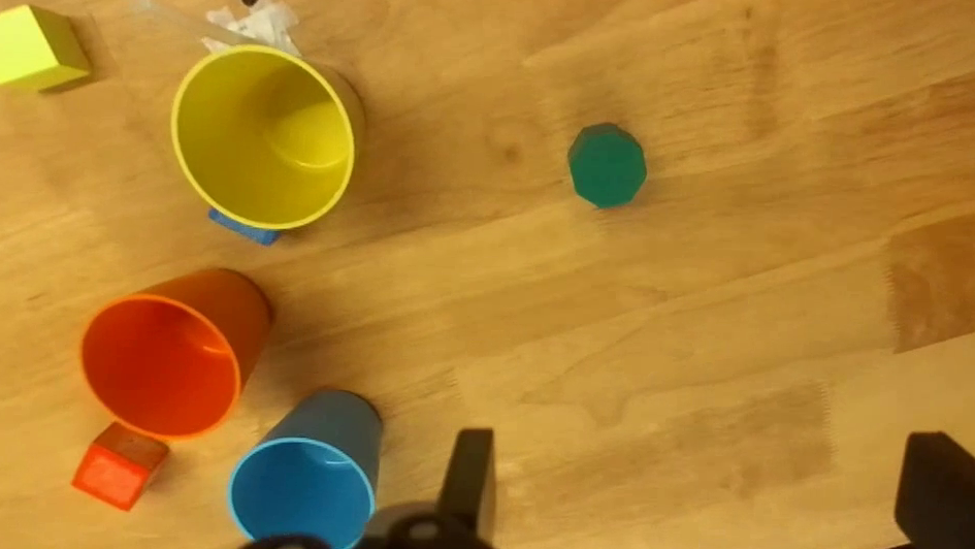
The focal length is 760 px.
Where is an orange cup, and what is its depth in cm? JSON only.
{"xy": [175, 337], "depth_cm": 43.4}
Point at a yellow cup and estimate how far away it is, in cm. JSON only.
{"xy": [267, 108], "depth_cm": 39.8}
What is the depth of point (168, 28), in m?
0.386
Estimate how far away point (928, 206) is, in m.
0.432
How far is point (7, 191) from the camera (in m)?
0.417
